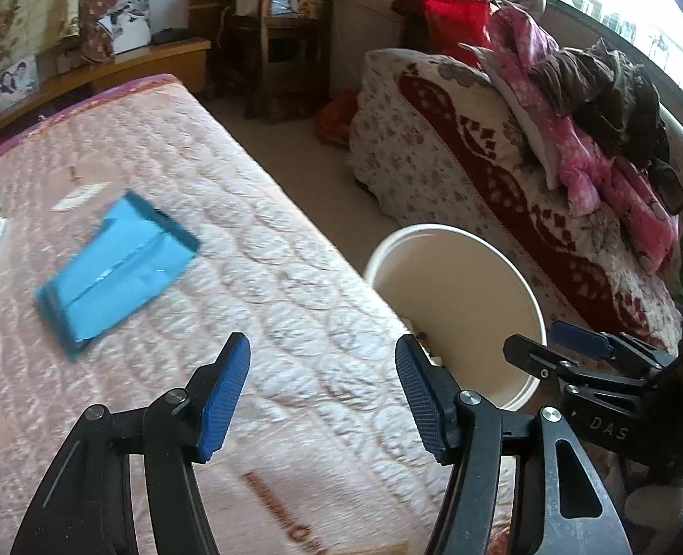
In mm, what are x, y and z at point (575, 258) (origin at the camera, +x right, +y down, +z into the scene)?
(469, -33, 452)

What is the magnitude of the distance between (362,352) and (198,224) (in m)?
0.16

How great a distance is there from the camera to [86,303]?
132 millimetres

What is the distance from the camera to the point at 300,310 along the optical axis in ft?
0.62

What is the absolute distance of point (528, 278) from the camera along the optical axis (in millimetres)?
565

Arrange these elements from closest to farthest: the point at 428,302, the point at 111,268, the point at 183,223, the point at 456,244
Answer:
1. the point at 111,268
2. the point at 183,223
3. the point at 456,244
4. the point at 428,302

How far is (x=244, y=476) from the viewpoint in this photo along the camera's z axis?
0.12 metres

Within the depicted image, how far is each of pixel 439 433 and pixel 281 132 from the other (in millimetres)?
1346

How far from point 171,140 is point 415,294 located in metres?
0.44

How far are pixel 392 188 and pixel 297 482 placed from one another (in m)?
0.85

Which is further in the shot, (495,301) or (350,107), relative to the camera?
(350,107)

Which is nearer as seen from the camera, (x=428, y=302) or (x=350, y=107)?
(x=428, y=302)

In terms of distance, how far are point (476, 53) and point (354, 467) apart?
0.82 m

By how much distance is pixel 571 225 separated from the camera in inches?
18.22

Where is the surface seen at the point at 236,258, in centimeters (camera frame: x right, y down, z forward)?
(-7.5, -1.4, 20.4)

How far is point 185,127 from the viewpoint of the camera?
306mm

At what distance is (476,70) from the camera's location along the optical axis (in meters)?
0.61

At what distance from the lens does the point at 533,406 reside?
643 mm

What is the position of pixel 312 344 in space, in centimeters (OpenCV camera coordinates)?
(-1.7, 4.1, 17.6)

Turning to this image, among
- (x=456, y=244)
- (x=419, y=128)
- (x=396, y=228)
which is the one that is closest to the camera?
(x=456, y=244)

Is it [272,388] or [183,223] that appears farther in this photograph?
[183,223]

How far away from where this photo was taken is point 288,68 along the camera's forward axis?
106.1cm

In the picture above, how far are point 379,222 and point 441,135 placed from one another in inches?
15.00
